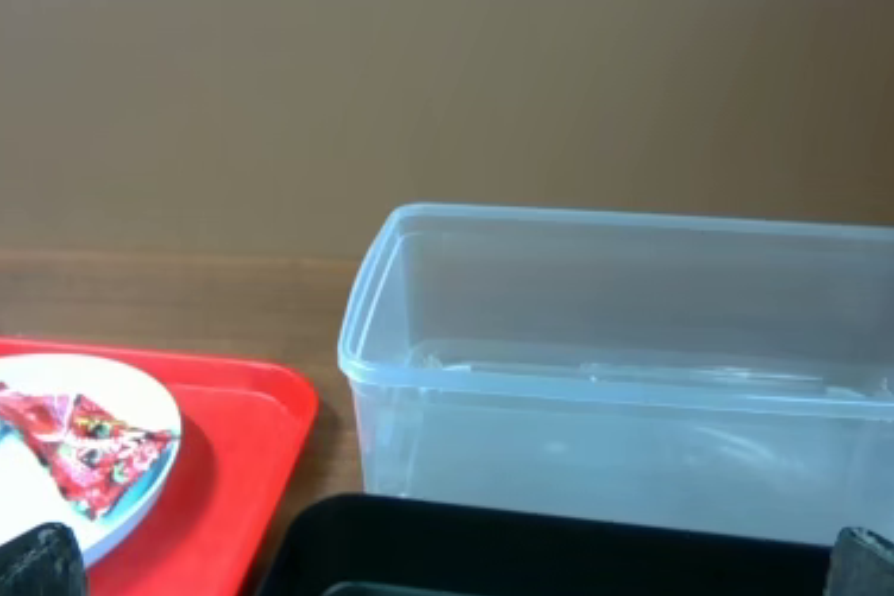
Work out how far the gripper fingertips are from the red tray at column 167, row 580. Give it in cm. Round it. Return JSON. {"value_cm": 27}
